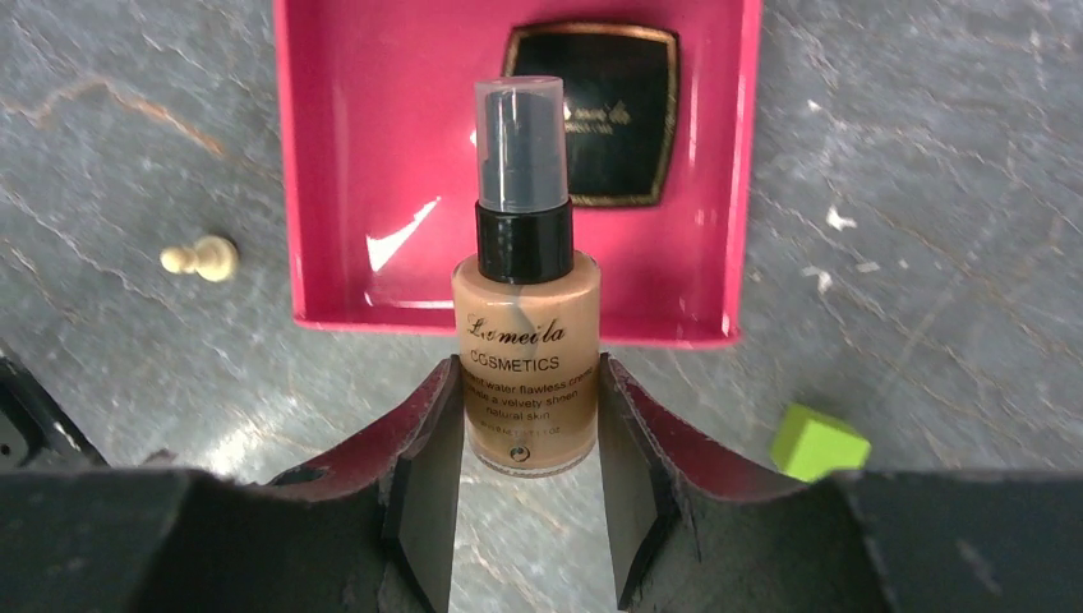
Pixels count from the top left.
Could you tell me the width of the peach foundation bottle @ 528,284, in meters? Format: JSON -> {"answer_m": 0.034}
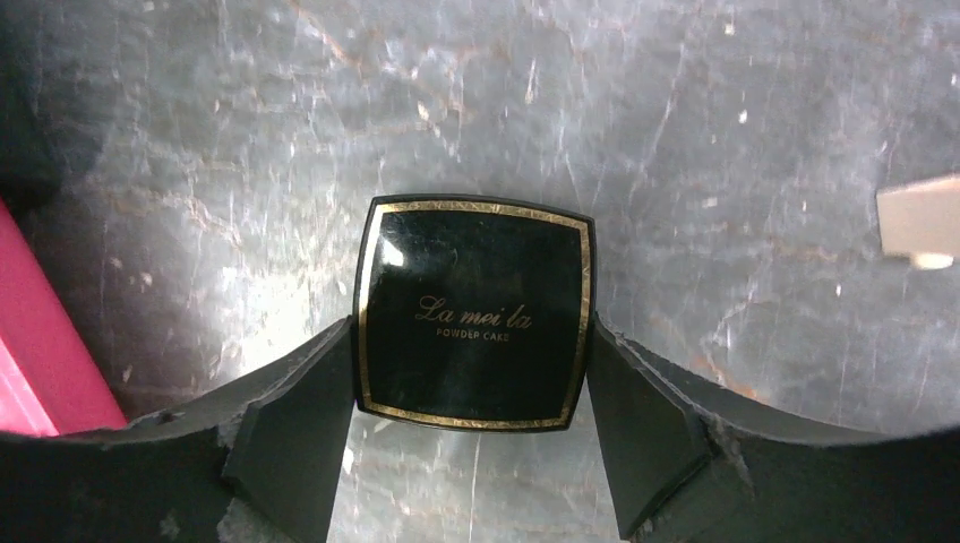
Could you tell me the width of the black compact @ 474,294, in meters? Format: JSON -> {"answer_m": 0.065}
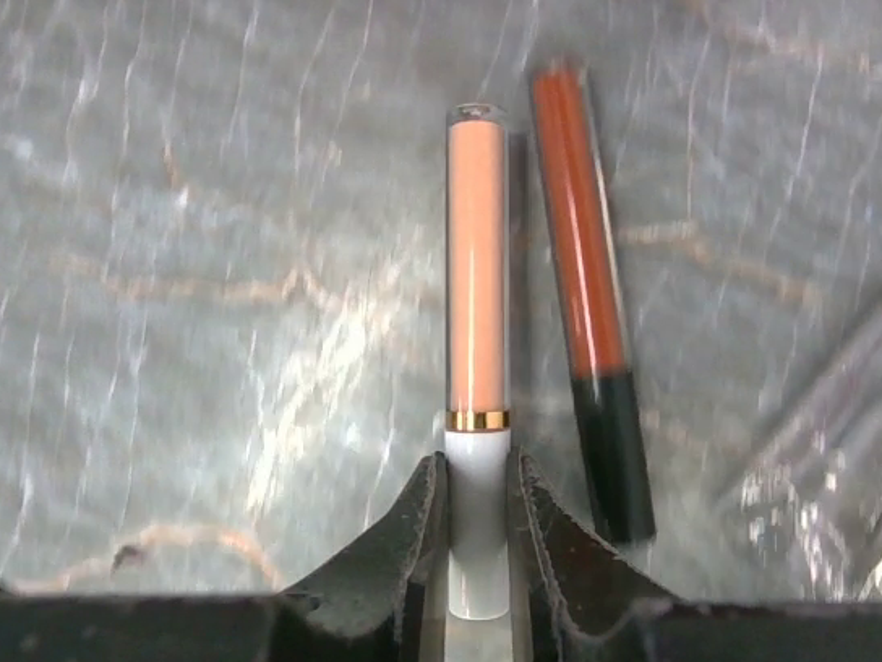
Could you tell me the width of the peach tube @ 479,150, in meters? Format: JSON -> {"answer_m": 0.012}
